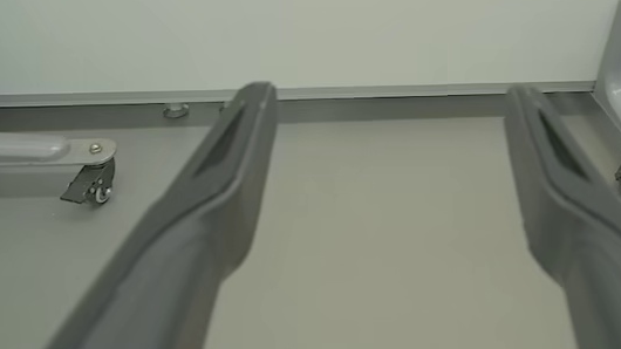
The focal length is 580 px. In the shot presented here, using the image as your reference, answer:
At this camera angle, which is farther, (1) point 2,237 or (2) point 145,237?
(1) point 2,237

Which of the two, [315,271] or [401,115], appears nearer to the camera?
[315,271]

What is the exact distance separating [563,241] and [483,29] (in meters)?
0.78

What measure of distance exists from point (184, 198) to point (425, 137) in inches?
32.72

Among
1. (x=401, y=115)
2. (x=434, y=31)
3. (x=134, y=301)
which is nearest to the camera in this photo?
(x=134, y=301)

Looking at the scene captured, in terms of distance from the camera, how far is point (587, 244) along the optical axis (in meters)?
0.08

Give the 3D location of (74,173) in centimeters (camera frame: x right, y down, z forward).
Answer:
(-30.0, -0.4, 78.1)

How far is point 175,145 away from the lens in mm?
895

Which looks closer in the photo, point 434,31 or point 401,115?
point 434,31

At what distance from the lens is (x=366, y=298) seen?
2.277ft

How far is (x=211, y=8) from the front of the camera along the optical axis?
76.9 centimetres

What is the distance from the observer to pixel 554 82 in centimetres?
86.0

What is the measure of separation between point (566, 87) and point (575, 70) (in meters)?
0.03

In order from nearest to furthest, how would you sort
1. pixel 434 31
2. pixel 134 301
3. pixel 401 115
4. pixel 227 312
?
pixel 134 301 < pixel 227 312 < pixel 434 31 < pixel 401 115

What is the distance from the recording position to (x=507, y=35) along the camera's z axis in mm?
806

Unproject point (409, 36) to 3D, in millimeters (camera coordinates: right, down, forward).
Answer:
(143, -198, 804)

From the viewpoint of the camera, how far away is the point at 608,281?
0.07m

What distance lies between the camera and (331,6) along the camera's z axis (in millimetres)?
769

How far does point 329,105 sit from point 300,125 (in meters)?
0.07

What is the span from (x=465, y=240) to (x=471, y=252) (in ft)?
0.06

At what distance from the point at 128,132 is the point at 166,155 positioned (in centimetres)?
8.7

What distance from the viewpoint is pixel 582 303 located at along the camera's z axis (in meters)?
0.08

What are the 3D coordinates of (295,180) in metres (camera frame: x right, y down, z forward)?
(-0.019, 0.007, 0.836)
